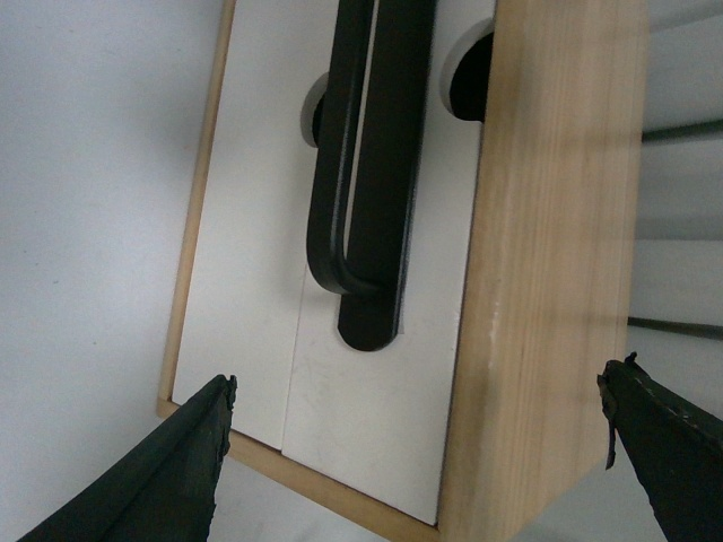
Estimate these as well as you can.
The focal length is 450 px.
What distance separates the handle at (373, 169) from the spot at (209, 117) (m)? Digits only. 0.171
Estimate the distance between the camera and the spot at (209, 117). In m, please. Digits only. 0.289
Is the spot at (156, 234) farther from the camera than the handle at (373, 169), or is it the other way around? spot at (156, 234)
